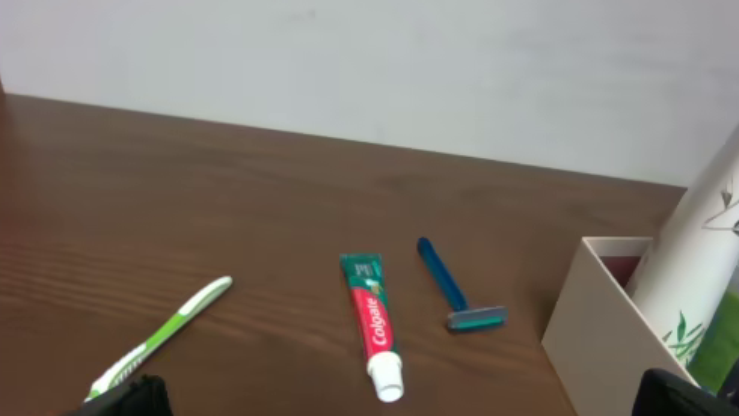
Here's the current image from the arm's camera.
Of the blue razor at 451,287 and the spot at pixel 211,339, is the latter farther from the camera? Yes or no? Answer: No
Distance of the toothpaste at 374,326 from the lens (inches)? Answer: 12.4 inches
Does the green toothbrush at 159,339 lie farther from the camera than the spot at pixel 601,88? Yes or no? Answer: No
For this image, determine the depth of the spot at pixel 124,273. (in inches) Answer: 14.7 inches
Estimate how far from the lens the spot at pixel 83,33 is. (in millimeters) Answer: 616 millimeters
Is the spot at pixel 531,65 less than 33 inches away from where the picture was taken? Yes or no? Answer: Yes
